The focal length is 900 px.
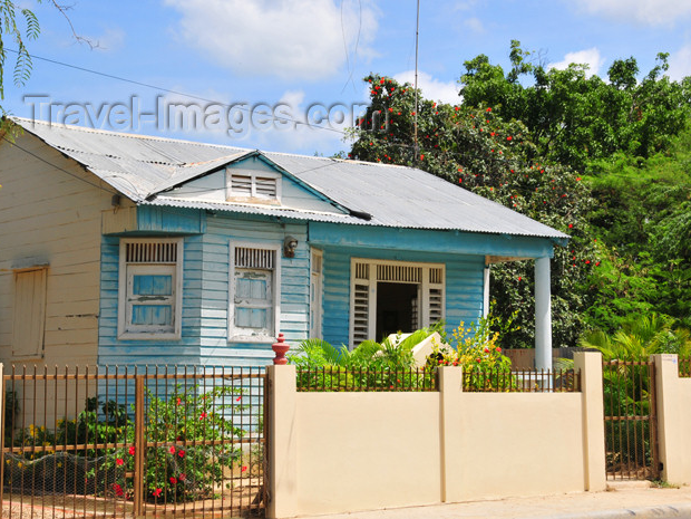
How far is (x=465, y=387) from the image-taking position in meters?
11.3

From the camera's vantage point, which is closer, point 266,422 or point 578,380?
point 266,422

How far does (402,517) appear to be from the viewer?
32.5ft

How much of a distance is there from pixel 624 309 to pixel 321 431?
51.0 ft

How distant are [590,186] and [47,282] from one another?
17.1m

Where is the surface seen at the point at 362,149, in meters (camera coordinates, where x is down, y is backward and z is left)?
(-3.11, -25.36, -0.49)

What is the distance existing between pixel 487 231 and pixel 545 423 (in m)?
4.51

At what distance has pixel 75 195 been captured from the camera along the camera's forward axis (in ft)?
45.8

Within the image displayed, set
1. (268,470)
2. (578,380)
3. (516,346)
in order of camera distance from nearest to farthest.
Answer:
(268,470) → (578,380) → (516,346)

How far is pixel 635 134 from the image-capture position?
107ft

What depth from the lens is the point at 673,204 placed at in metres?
26.3

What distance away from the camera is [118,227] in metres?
12.9

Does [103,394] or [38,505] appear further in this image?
[103,394]

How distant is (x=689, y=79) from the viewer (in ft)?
117

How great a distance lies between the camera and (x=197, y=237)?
43.2 ft

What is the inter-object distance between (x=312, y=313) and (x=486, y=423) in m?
4.65

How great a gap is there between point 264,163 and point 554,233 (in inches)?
224

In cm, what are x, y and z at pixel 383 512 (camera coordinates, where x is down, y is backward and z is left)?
(288, -1023, -44)

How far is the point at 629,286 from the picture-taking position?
81.0ft

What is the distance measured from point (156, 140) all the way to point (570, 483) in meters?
9.65

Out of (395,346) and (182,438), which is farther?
(395,346)

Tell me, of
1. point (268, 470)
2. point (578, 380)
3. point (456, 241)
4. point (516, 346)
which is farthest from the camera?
point (516, 346)

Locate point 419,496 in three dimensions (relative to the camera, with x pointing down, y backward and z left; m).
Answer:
(2.81, -10.70, -0.88)
